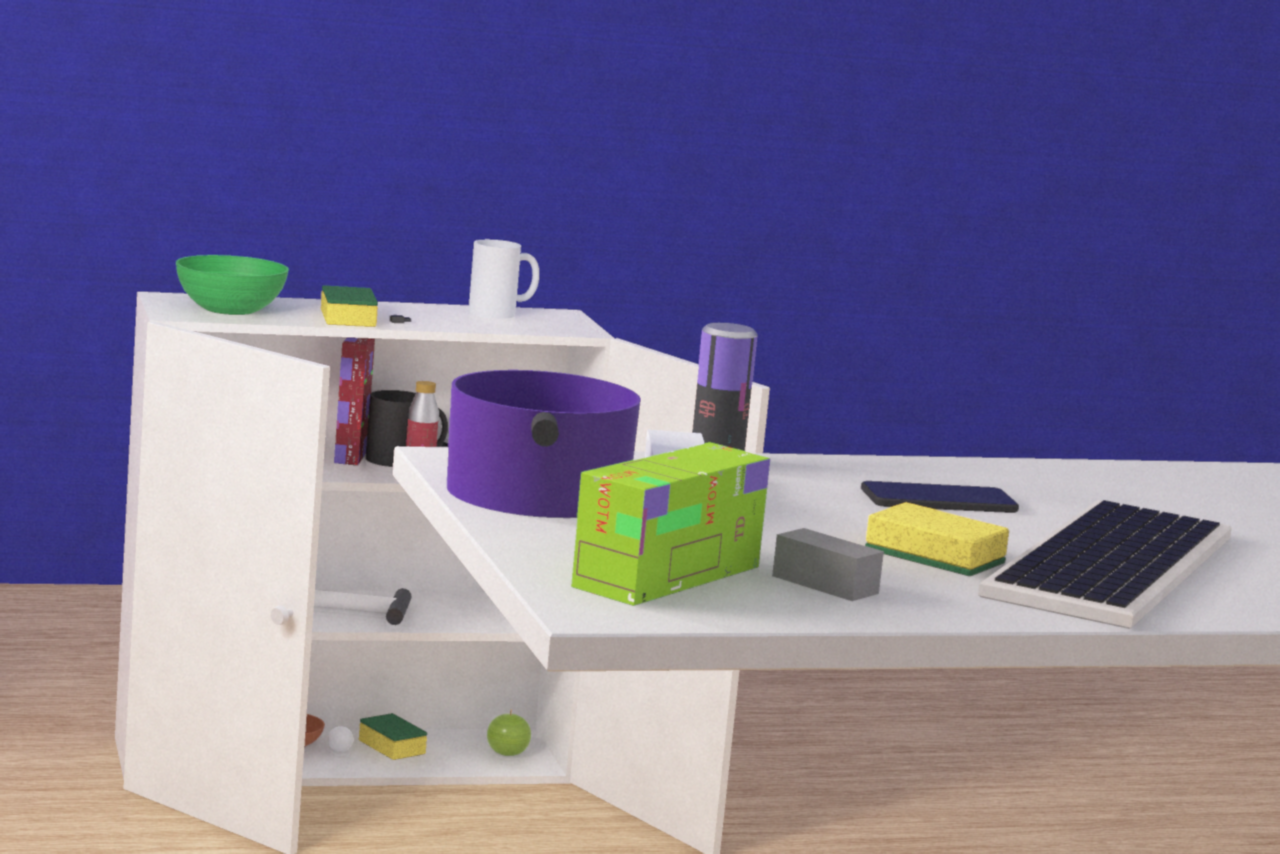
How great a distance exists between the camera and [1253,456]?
17.856 ft

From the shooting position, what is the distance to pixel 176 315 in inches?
149.51

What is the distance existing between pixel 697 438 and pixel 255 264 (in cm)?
161.9

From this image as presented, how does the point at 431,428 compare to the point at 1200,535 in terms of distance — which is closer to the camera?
the point at 1200,535

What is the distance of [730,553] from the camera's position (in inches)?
84.68

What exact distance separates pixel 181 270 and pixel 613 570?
190.2cm

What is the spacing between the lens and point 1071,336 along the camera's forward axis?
5266mm

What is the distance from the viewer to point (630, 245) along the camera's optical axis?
16.324 ft

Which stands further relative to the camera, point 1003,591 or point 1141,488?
point 1141,488

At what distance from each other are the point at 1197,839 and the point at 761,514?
2156 mm

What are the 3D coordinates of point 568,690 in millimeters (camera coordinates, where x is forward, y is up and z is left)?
(4085, -411, 111)

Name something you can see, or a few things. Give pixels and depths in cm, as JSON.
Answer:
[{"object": "pot", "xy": [508, 451], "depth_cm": 227.3}, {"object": "can", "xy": [725, 384], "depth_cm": 249.7}]

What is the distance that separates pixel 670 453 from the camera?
2152 millimetres

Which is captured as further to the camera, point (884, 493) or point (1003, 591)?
point (884, 493)

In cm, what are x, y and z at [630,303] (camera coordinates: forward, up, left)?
(500.4, 23.6, 1.8)

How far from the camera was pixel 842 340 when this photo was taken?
202.25 inches

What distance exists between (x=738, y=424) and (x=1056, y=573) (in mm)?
423

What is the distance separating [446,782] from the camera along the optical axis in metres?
4.035
